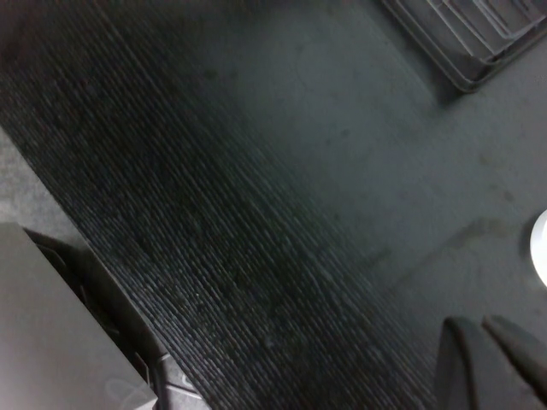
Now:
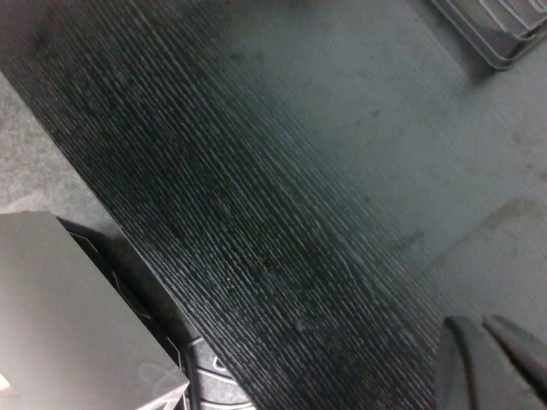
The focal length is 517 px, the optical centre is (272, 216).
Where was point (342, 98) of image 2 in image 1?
[313, 117]
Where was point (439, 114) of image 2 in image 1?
[407, 134]
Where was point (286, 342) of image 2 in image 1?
[255, 359]
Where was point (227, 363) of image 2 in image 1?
[194, 380]
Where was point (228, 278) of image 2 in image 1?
[197, 294]
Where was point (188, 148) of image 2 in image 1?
[159, 162]
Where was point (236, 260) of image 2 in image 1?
[205, 275]
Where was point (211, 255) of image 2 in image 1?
[180, 270]
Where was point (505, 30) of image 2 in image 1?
[472, 54]
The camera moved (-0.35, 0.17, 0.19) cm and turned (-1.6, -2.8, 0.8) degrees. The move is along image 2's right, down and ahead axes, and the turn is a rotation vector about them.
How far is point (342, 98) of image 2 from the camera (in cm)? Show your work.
Match in image 1: (313, 117)
Lens distortion: small
With the camera's turn undone = (313, 117) rotated by (1.6, 2.8, -0.8) degrees = (337, 101)
Disparity in x = 337 - 342 = -5 px, too small to triangulate
Depth by eye ≈ 46.0 cm
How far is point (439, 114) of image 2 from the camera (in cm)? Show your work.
Match in image 1: (407, 134)
Lens distortion: small
With the camera's turn undone = (407, 134) rotated by (1.6, 2.8, -0.8) degrees = (434, 116)
Disparity in x = 434 - 439 = -5 px, too small to triangulate
Depth by eye ≈ 46.8 cm
